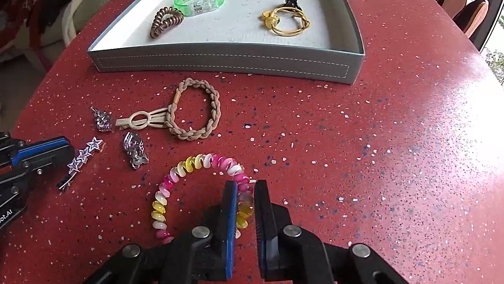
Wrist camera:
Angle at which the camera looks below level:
60 degrees
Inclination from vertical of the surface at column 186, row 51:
4 degrees
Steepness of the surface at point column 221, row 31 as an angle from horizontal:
1 degree
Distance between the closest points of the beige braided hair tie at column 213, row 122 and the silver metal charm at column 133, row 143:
0.9 in
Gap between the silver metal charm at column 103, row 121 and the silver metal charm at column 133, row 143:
0.9 in
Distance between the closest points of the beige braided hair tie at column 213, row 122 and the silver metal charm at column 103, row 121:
2.3 in
